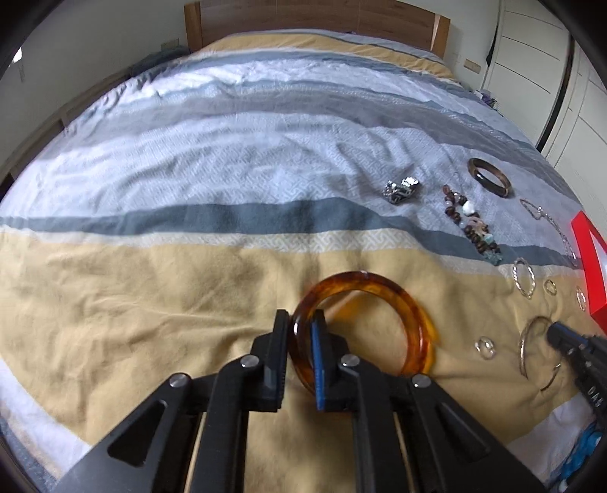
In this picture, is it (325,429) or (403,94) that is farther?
(403,94)

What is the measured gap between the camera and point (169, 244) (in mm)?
148

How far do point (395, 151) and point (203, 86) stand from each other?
0.460m

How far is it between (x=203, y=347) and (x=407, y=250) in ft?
0.432

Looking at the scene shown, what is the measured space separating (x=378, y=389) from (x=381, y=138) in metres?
0.265

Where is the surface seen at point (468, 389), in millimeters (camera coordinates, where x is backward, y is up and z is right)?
(-93, -79, 100)

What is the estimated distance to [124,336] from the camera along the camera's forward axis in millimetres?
105

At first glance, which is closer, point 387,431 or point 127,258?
point 387,431

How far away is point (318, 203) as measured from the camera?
16.2 cm

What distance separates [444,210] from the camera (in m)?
0.186

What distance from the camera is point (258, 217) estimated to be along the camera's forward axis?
0.159m

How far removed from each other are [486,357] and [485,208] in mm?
164

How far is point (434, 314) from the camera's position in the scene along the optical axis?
119mm

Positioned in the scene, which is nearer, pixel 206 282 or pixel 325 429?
pixel 325 429

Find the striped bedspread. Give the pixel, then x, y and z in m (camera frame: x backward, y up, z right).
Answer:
(152, 296), at (-0.126, -0.027, -0.095)

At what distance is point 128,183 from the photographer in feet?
0.615

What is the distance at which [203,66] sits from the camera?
2.033ft

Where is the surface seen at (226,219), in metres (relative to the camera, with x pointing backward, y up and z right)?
(-0.159, 0.026, -0.053)

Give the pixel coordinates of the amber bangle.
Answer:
[379, 292]
